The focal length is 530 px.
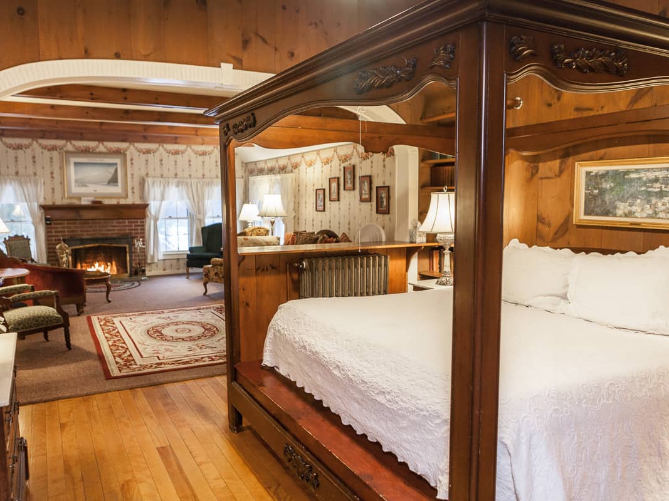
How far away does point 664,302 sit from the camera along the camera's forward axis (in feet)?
8.73

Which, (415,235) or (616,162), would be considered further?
(415,235)

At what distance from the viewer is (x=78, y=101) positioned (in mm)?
5757

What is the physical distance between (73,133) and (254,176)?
3.35 metres

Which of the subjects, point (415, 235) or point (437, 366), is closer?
point (437, 366)

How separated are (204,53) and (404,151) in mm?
2201

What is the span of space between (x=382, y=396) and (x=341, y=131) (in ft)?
7.38

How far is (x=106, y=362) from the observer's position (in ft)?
15.8

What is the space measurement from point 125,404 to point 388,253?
8.81ft

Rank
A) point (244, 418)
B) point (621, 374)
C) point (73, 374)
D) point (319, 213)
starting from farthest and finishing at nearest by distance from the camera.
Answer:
point (319, 213), point (73, 374), point (244, 418), point (621, 374)

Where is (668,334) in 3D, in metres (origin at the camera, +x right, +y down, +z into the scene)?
(1.62, 0.41, 2.60)

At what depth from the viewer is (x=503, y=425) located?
169 centimetres

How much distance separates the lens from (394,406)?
2.07 meters

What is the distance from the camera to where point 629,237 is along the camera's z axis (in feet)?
11.2

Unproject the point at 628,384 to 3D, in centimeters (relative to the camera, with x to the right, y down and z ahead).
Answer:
(108, 49, 196)

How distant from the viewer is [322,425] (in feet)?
8.19

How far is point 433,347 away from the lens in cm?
231

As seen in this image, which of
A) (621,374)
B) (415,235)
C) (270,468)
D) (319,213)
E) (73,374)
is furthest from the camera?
(319,213)

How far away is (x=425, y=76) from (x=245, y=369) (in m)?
2.38

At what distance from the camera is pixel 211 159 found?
1087 cm

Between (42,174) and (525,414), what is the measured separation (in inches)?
387

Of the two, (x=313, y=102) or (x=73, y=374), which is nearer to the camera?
(x=313, y=102)

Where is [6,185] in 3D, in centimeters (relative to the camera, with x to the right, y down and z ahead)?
(-572, -113, 907)
